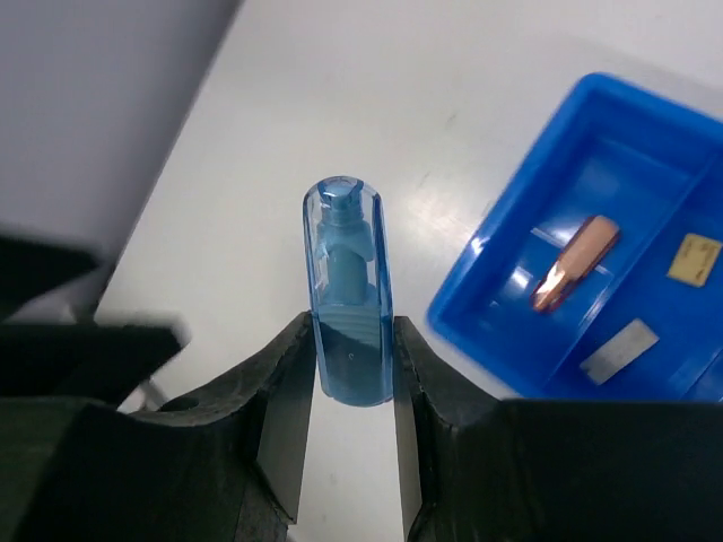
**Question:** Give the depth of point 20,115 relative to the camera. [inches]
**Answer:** The camera sees point 20,115 at a depth of 17.7 in.

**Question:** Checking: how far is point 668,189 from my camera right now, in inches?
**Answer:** The distance between the lens and point 668,189 is 12.7 in.

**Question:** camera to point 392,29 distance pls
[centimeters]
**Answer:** The distance between the lens and point 392,29 is 42.4 cm.

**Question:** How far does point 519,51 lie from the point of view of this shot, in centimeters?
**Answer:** Looking through the camera, point 519,51 is about 37.5 cm away.

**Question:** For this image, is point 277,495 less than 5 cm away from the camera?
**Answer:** No

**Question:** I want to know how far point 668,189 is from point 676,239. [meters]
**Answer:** A straight line from point 668,189 to point 676,239 would be 0.038 m long.

